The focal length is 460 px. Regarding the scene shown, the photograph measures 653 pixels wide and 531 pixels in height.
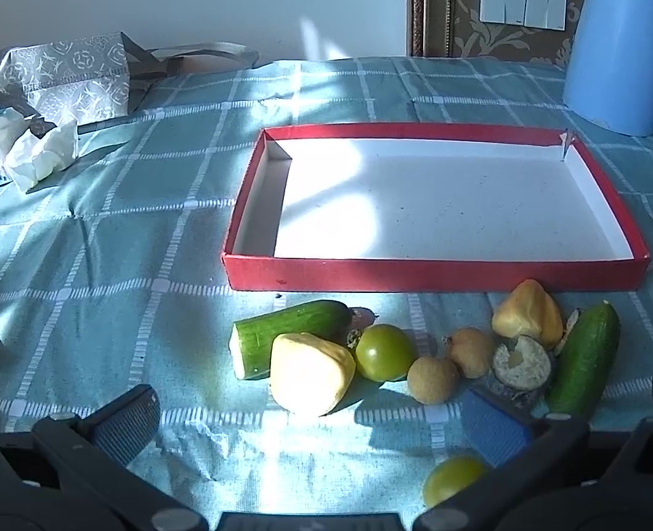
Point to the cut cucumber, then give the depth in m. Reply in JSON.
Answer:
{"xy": [269, 332], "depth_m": 0.254}

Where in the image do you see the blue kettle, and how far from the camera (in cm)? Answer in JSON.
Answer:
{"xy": [628, 46], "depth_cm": 43.9}

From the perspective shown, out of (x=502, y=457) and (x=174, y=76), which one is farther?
(x=174, y=76)

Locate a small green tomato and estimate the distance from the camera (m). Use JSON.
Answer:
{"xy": [452, 479], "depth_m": 0.188}

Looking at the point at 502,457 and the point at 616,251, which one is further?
the point at 616,251

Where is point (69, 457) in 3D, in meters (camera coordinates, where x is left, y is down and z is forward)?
(0.048, 0.036, 0.071)

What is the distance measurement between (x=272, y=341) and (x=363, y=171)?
22.0 cm

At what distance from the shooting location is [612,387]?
0.808 ft

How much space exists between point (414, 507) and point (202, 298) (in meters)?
0.20

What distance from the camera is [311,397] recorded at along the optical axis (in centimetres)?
23.7

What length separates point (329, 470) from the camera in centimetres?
22.2

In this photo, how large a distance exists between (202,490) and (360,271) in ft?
0.55

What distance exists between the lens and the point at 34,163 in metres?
0.43

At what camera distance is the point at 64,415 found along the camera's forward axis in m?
0.24

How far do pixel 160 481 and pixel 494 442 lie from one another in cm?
18.1

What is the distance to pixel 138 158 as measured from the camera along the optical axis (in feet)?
1.54

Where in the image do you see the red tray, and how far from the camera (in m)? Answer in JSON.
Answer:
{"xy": [433, 274], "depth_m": 0.298}

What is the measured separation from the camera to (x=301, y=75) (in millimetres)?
619

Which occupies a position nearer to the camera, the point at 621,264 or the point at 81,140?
the point at 621,264

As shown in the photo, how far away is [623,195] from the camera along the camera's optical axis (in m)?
0.39

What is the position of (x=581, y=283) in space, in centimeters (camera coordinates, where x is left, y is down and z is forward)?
(-18.4, 1.2, 29.5)
